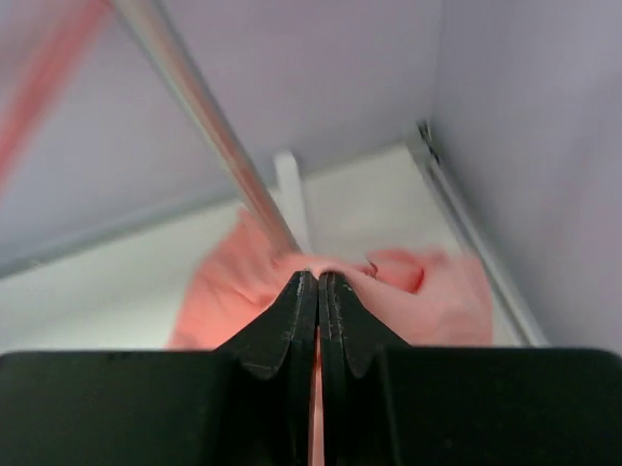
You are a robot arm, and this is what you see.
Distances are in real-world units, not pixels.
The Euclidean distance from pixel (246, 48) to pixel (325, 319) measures 42.2 cm.
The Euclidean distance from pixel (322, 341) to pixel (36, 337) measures 59.9 cm.
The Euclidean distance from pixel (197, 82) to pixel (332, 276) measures 16.3 cm.
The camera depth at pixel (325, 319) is 9.7 cm.
